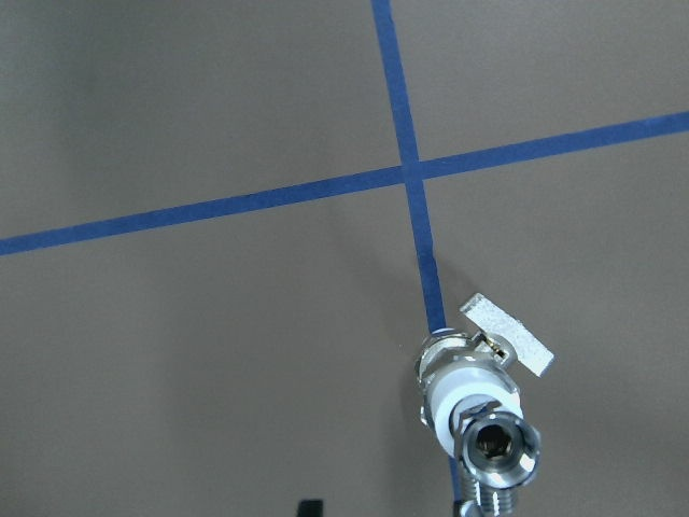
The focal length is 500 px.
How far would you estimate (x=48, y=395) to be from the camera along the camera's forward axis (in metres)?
0.318

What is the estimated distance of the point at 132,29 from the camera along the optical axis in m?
0.290

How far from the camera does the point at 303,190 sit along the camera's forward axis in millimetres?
285

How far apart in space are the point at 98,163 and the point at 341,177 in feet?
0.488

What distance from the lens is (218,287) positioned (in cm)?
29.7

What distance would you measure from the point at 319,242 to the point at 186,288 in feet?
0.281

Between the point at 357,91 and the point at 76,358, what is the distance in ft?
0.782

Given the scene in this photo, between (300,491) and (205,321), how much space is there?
0.119m

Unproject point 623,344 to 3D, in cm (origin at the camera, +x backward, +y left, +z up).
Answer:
(-27.0, -15.2, -4.8)

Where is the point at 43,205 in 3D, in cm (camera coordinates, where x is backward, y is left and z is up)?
(-30.7, 18.6, 3.2)

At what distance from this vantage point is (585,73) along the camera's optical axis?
0.260 m

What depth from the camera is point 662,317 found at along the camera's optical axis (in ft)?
0.872

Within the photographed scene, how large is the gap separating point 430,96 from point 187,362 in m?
0.211

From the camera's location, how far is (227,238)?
0.962 feet

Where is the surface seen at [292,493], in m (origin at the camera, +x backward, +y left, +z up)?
(-0.302, 0.032, -0.144)

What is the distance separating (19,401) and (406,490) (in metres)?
0.253

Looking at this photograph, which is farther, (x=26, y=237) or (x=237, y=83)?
(x=26, y=237)

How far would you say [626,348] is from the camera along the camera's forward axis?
27.0cm

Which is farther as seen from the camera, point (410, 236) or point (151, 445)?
point (151, 445)

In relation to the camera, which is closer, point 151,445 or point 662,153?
point 662,153

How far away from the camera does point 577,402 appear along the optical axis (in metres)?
0.275
